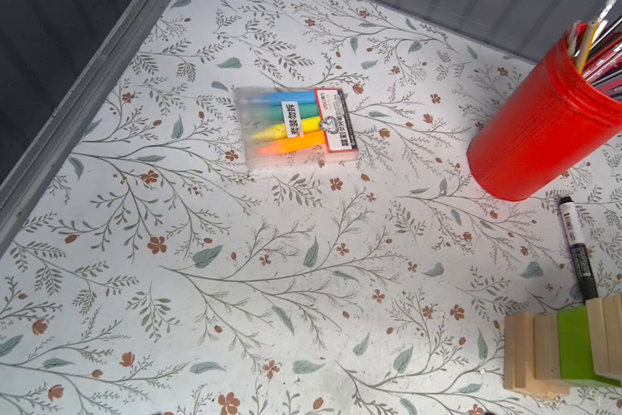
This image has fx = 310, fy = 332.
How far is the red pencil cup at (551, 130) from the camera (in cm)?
32.6
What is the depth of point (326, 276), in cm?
34.1
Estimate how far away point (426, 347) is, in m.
0.334
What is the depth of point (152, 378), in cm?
28.2
